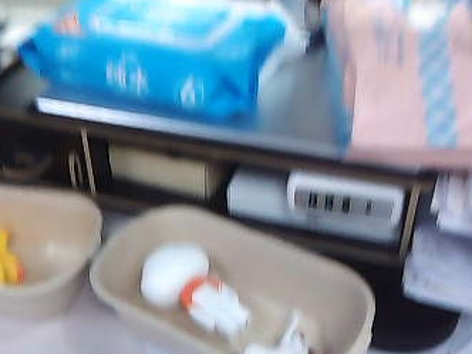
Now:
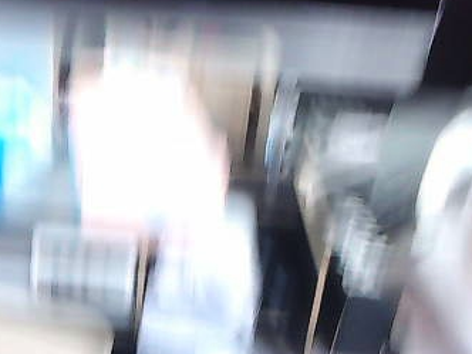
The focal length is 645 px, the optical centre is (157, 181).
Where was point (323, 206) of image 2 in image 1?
out of view
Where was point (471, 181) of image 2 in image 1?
out of view
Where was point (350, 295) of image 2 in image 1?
out of view
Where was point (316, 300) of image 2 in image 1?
out of view
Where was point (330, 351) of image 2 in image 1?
out of view
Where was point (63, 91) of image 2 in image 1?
out of view
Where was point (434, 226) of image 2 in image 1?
out of view
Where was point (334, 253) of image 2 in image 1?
out of view
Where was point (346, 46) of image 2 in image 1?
out of view
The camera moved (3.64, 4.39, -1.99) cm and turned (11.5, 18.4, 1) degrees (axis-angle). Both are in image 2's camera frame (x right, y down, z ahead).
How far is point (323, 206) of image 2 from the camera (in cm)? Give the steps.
Match in image 1: out of view, so can't triangulate
Depth ≈ 52.2 cm
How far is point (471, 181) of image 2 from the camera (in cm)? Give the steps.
Match in image 1: out of view, so can't triangulate
Depth ≈ 60.3 cm
